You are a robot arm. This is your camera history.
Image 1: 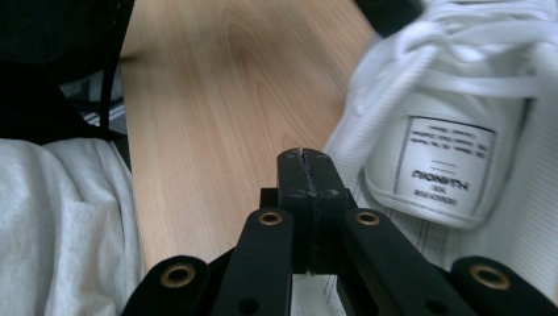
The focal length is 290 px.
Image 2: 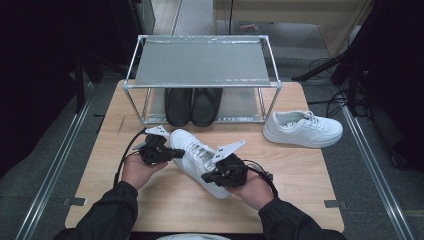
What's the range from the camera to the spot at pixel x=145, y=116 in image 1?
~26.1 cm
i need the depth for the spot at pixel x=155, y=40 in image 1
~30.7 cm
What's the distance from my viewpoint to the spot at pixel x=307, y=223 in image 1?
~8.1 cm
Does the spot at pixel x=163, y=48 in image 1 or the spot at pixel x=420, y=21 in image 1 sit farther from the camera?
the spot at pixel x=163, y=48 in image 1
